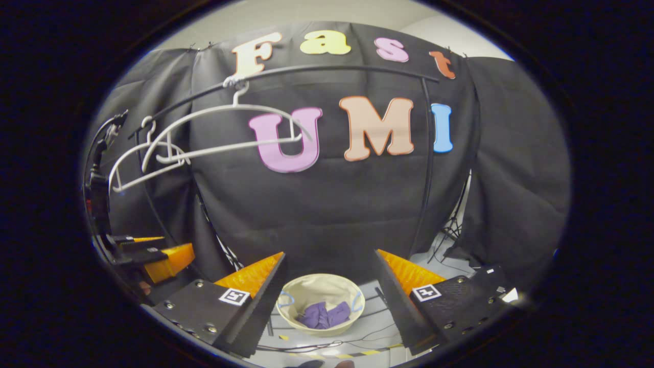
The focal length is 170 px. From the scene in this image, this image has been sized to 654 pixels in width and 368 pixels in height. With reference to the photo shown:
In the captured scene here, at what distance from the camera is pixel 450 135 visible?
2.086 ft

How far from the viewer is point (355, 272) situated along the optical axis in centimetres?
88.2

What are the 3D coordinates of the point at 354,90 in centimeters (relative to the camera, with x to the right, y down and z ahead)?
(10.5, -43.8, 53.8)

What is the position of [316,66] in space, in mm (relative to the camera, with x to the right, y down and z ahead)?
(-25, -276, 240)

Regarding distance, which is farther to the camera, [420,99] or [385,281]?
[420,99]

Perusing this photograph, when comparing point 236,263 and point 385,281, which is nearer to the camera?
point 385,281

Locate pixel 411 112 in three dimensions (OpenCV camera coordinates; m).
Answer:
(0.361, -0.374, 0.575)

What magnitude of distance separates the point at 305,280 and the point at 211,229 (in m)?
0.55

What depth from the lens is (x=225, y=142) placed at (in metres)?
0.57

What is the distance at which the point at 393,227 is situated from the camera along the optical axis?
78.1cm

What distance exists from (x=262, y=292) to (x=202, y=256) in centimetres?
85.2

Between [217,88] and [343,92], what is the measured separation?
18.61 inches

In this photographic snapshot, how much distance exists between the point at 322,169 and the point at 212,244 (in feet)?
2.28

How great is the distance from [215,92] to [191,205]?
1.982 feet

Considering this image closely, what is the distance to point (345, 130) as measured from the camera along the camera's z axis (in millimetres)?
597

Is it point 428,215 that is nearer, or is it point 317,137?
point 317,137

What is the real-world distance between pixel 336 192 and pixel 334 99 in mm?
434

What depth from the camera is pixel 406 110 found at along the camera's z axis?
1.869 feet

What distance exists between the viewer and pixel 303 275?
82.9 cm

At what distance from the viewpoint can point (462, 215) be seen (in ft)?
3.38

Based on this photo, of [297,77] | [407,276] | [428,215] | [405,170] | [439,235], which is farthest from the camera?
[439,235]

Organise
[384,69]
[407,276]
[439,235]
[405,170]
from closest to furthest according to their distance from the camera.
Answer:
1. [407,276]
2. [384,69]
3. [405,170]
4. [439,235]

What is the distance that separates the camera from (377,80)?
52.8 cm
